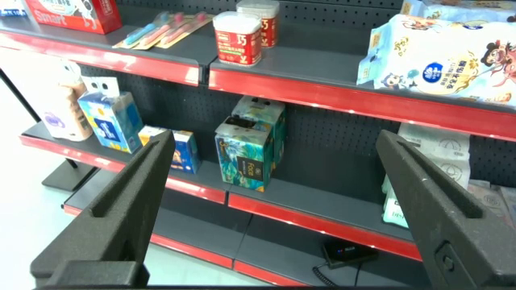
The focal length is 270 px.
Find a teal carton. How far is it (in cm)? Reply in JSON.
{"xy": [255, 109], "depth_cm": 73.5}
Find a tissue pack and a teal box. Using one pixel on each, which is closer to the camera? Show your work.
Tissue pack: pixel (445, 59), depth ≈ 37.9 cm
Teal box: pixel (244, 136), depth ≈ 65.2 cm
Depths: 37.9 < 65.2
Closer: tissue pack
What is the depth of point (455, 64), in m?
0.379
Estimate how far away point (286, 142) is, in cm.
90.9
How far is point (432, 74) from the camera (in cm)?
39.6
